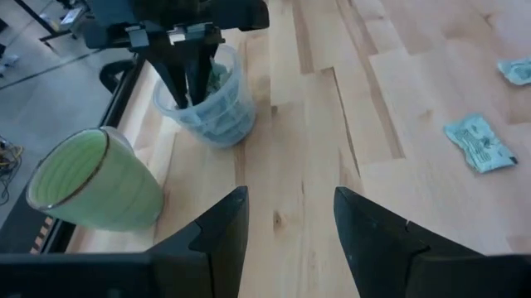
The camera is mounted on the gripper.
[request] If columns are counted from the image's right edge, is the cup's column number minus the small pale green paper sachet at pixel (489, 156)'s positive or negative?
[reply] positive
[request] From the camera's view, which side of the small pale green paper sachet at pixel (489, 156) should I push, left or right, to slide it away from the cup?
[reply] left
